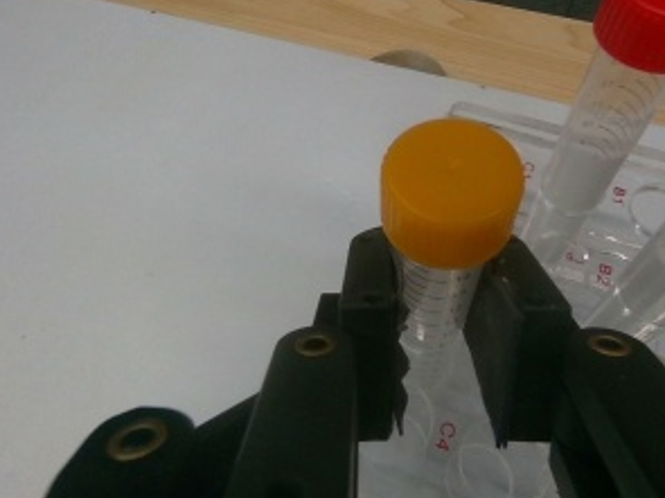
Estimate the camera's range to the orange-capped tube located at (x=449, y=199). Measure in cm.

The orange-capped tube located at (x=449, y=199) sits about 5.4 centimeters away.

Estimate the camera's range to the point at (x=303, y=68). Measure in cm.

The point at (x=303, y=68) sits about 26.2 centimeters away.

Estimate the camera's range to the point at (x=251, y=28). Measure in cm.

The point at (x=251, y=28) sits about 31.5 centimeters away.

Estimate the camera's range to the point at (x=368, y=490). Measure in cm.

The point at (x=368, y=490) sits about 15.4 centimeters away.

Estimate the camera's range to the point at (x=55, y=402). Measure in cm.

The point at (x=55, y=402) sits about 18.7 centimeters away.

Estimate the camera's range to the point at (x=246, y=267). Measure in cm.

The point at (x=246, y=267) sits about 20.5 centimeters away.

What's the camera depth reading for the point at (x=93, y=95)? Measure in cm.

About 26.9 centimeters from the camera.

is the point at (x=566, y=125) further away than 20 centimeters from cam

No.

